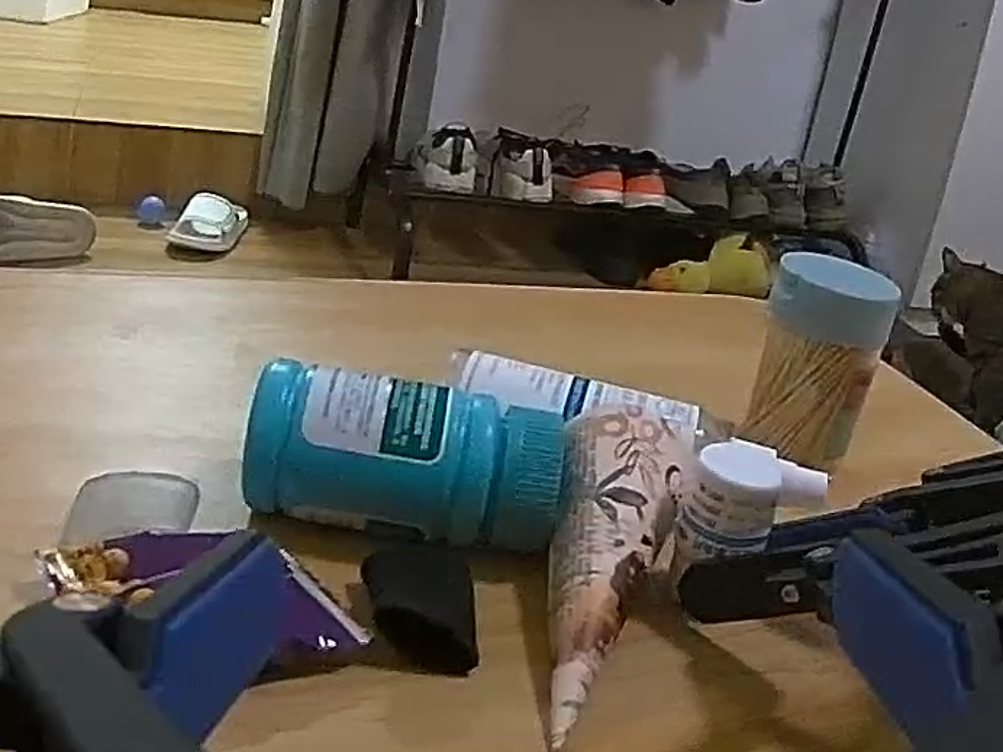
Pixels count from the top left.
In the wrist camera image, does the patterned paper cone near (625, 462) need to be moved right or left to be at the blue-lidded jar near (358, 449)?
=> left
Is the blue-lidded jar near (358, 449) wider than a width of 9.8 centimeters? Answer yes or no.
=> no
